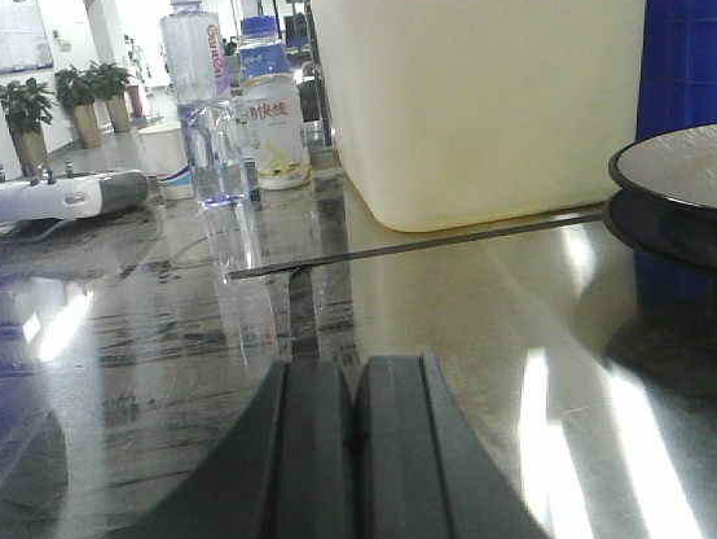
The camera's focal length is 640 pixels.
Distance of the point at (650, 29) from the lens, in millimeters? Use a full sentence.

The point at (650, 29) appears at a camera distance of 568 mm.

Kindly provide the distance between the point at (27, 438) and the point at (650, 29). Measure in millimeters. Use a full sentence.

From the point at (27, 438) to the point at (650, 29) it is 577 mm.

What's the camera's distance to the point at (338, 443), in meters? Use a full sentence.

From the viewpoint of this photo, the point at (338, 443) is 0.087 m away.

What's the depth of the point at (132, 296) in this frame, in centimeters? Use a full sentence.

The camera is separated from the point at (132, 296) by 47.9 cm.

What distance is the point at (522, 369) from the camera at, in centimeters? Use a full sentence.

Measured from the camera, the point at (522, 369) is 31.3 cm away.

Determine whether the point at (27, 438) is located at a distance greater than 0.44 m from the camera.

no

